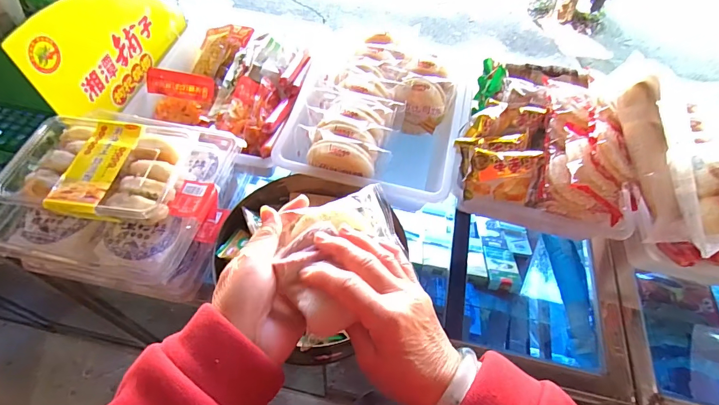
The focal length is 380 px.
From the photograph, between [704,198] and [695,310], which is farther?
[695,310]

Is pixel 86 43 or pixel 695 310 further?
pixel 695 310

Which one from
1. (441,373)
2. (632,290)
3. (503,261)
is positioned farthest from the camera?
(503,261)

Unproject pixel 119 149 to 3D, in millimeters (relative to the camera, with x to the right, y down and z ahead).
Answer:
(-259, -57, 412)

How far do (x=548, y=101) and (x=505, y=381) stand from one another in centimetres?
43.5

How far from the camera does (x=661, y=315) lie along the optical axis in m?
0.660

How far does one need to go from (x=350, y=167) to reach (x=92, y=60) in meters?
0.376

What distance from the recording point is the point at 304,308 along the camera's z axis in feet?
0.879

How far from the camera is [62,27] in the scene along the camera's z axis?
465 mm

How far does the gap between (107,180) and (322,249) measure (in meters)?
0.250

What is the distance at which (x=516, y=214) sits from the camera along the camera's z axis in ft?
1.722

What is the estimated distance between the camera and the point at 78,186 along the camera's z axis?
1.255 ft

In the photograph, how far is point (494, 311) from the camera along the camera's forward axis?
28.70 inches

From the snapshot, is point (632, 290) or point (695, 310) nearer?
point (632, 290)

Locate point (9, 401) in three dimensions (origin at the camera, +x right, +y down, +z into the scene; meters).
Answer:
(-1.041, 0.593, 1.138)

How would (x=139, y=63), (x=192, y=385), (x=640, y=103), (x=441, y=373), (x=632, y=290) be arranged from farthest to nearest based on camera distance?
(x=139, y=63) > (x=632, y=290) > (x=640, y=103) > (x=441, y=373) > (x=192, y=385)

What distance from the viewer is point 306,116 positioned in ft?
1.766

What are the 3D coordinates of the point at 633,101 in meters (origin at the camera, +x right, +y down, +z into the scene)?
(0.334, -0.123, 0.465)

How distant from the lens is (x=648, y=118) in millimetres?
455

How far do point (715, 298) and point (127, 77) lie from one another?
105.6 centimetres

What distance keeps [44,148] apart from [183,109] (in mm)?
204

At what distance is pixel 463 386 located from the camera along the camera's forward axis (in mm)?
258

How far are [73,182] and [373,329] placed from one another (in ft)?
1.119
